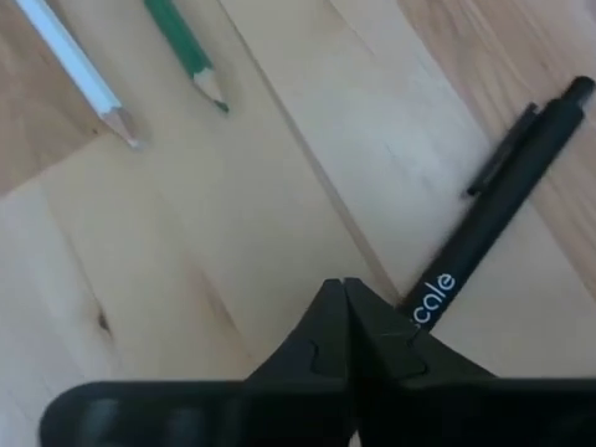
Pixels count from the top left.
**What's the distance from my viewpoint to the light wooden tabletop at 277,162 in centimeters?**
10 cm

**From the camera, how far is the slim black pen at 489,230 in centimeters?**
9 cm

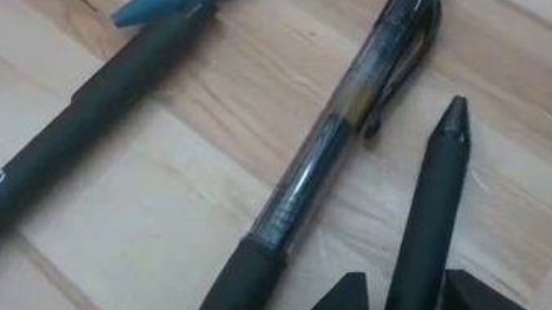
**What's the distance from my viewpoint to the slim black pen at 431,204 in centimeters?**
11 cm

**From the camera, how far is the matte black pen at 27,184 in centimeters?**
13 cm

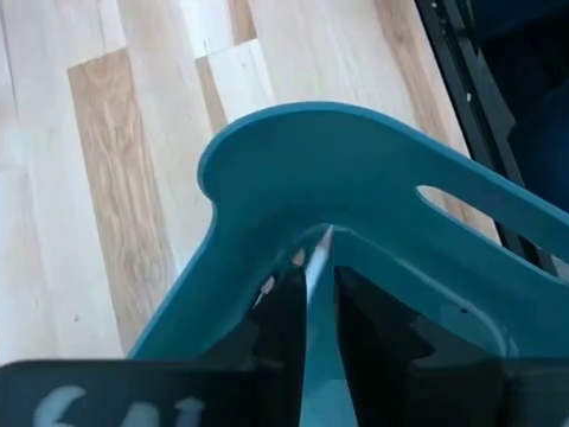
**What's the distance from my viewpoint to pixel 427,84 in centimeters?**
22 cm

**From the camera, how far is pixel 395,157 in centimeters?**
12 cm

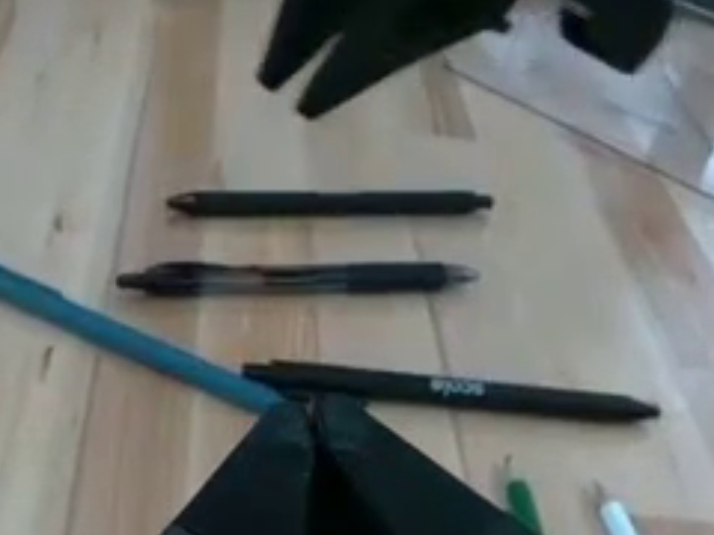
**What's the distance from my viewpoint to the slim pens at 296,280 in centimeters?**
37 cm

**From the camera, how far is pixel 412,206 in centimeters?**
43 cm

